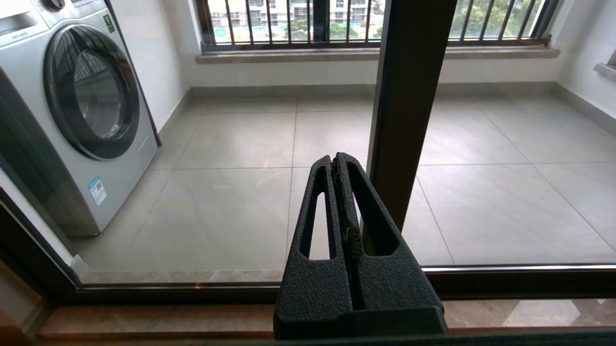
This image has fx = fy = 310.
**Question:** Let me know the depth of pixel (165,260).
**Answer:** About 47in.

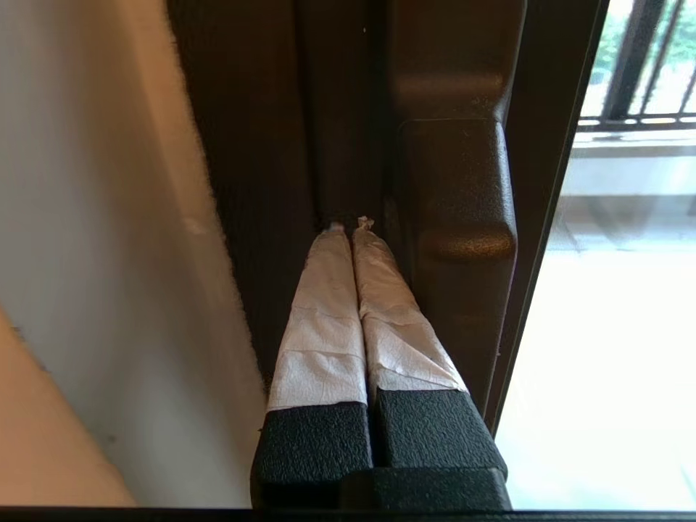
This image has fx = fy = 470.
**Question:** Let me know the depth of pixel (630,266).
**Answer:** About 66in.

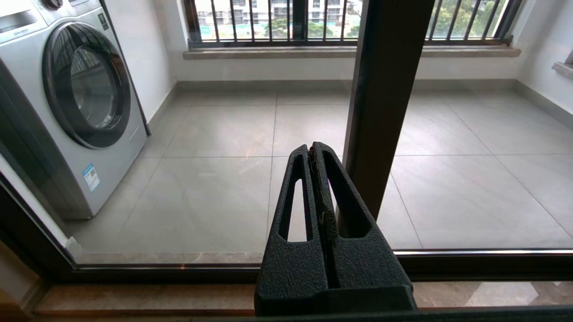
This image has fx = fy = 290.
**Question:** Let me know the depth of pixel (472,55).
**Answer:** About 79in.

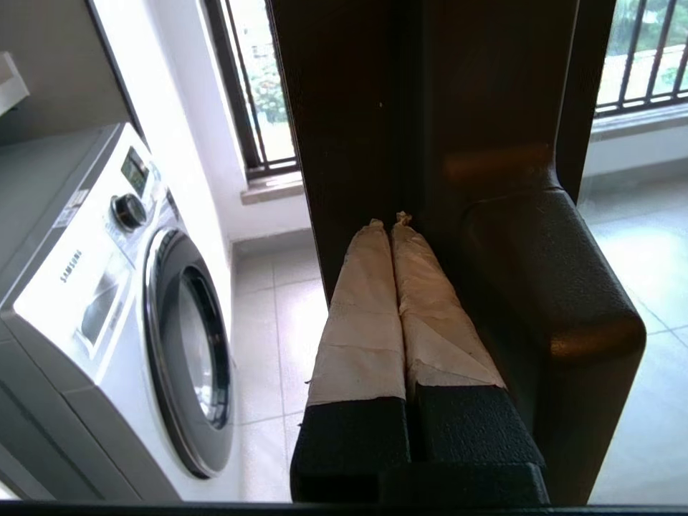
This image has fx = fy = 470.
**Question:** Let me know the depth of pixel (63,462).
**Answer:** About 26in.

